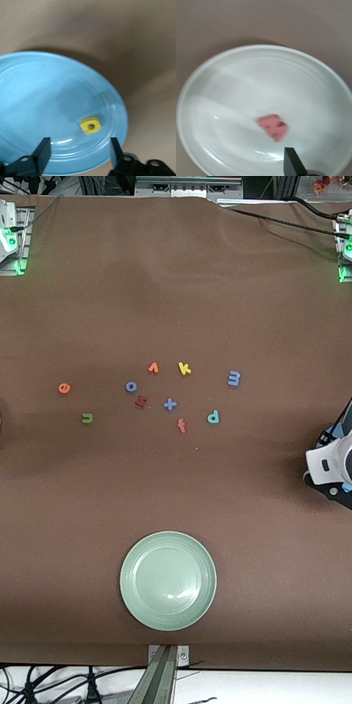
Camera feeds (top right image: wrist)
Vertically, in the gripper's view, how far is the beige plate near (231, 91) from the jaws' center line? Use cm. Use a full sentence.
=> In the tool frame, the up-or-down offset from the tool line to the beige plate near (231, 91) is 4.3 cm up.
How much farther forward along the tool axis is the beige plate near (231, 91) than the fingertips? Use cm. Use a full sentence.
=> Moving straight along its axis, the tool tip reaches the level of the beige plate near (231, 91) after 6.0 cm.
